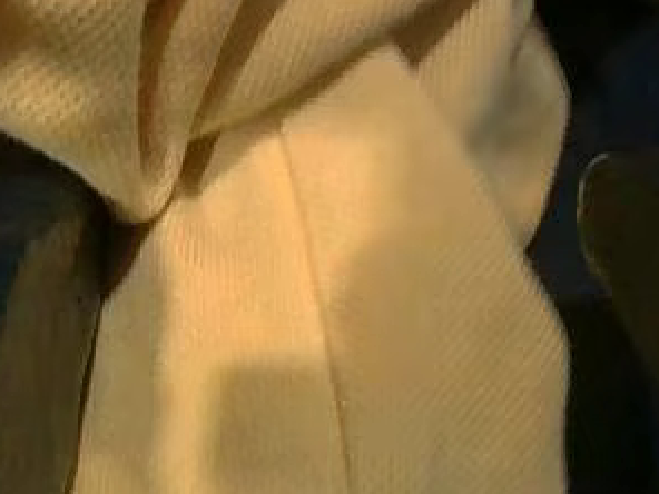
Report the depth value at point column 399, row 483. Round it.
9 cm

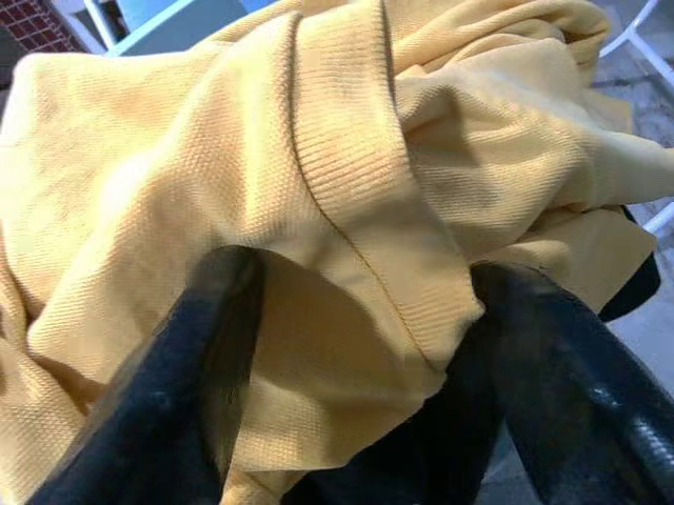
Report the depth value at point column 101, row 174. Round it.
11 cm

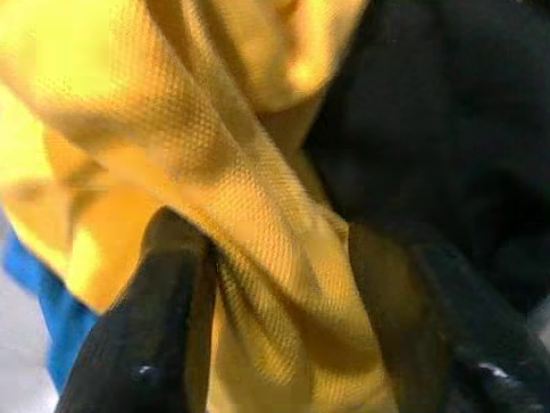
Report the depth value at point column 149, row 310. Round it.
6 cm

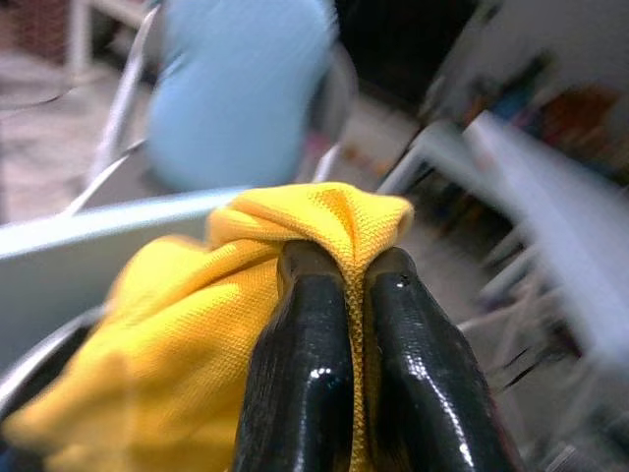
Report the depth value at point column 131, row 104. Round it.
77 cm

